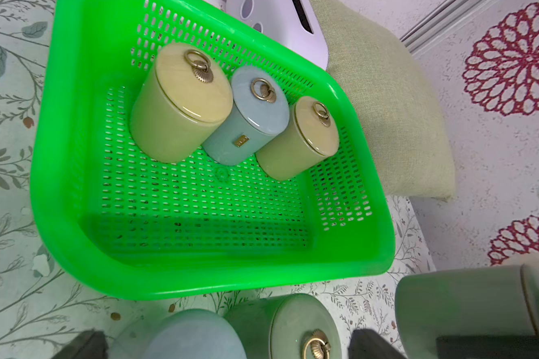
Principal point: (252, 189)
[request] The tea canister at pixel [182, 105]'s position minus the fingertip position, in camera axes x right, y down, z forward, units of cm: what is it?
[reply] (-4.4, -11.6, 13.1)
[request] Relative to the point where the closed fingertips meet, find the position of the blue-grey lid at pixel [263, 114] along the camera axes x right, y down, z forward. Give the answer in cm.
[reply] (2.9, -12.4, 18.5)
